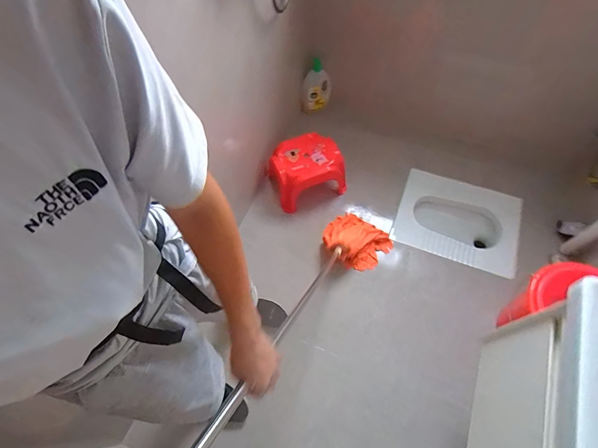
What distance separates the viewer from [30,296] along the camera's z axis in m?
0.262

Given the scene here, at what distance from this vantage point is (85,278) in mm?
304

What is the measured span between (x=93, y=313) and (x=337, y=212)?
142.4 cm

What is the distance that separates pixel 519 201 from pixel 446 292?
2.086 ft

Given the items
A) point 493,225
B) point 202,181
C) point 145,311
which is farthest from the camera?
point 493,225

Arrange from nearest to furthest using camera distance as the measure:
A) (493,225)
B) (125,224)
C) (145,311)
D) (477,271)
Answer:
(125,224), (145,311), (477,271), (493,225)

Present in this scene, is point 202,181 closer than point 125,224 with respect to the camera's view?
No

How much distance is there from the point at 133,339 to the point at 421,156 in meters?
2.042

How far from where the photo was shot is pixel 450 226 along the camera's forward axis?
5.694ft

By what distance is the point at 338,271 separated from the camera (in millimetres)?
1555

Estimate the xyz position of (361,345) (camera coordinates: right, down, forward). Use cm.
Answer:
(25.6, 50.2, 139.5)

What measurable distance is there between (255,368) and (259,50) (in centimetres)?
142.8

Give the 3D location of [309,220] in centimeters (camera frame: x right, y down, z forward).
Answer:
(5.0, -1.8, 168.2)

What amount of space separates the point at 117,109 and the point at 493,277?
1597 millimetres

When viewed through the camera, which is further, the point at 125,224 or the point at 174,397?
the point at 174,397

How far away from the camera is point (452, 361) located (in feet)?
4.247

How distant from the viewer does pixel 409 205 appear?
1816mm

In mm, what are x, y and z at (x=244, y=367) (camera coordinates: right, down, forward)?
(-91, 239, 565)

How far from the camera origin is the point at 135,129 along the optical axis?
0.898 feet

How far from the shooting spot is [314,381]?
1370 millimetres

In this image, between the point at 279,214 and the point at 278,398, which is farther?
the point at 279,214

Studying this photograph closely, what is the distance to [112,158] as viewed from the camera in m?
0.270

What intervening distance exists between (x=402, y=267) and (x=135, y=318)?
4.182 ft
